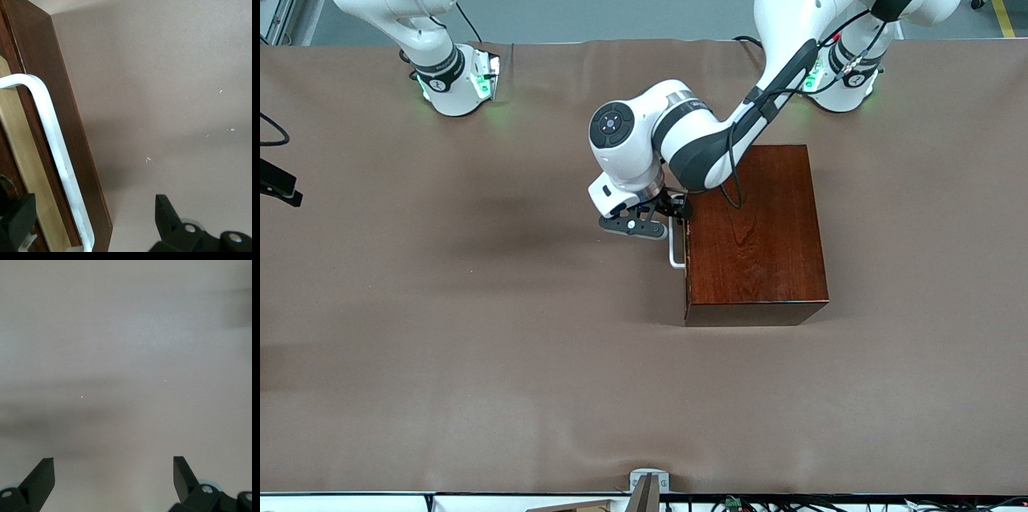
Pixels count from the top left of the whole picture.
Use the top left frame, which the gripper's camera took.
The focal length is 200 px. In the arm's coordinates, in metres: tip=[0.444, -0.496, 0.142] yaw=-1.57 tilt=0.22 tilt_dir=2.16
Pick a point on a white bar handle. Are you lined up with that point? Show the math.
White bar handle: at (52, 137)
Going straight down, the gripper lands at: (120, 147)
Offset right in the picture ≈ -0.029 m
Offset up in the picture ≈ 0.057 m
Picture right, in the arm's axes = (cos(yaw), sin(yaw)) = (cos(-1.57), sin(-1.57)) = (0.001, -1.000)
Picture up, in the arm's axes = (-sin(yaw), cos(yaw)) = (1.000, 0.001)
Move = offset right · picture right + offset up · picture up = -0.029 · (0.001, -1.000) + 0.057 · (1.000, 0.001) = (0.057, 0.029) m
New position = tip + move = (0.444, -0.496) + (0.057, 0.029) = (0.501, -0.467) m
Length of the move = √(0.057² + 0.029²) = 0.064 m
Lined up (within 0.02 m)? 0.064 ≥ 0.02, so no
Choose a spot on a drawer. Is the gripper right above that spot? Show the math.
Drawer: at (33, 52)
Going straight down, the gripper lands at: (120, 147)
Offset right in the picture ≈ -0.079 m
Offset up in the picture ≈ 0.130 m
Picture right, in the arm's axes = (cos(yaw), sin(yaw)) = (cos(-1.57), sin(-1.57)) = (0.001, -1.000)
Picture up, in the arm's axes = (-sin(yaw), cos(yaw)) = (1.000, 0.001)
Move = offset right · picture right + offset up · picture up = -0.079 · (0.001, -1.000) + 0.130 · (1.000, 0.001) = (0.130, 0.079) m
New position = tip + move = (0.444, -0.496) + (0.130, 0.079) = (0.574, -0.417) m
Length of the move = √(0.130² + 0.079²) = 0.152 m
Lined up (within 0.02 m)? 0.152 ≥ 0.02, so no
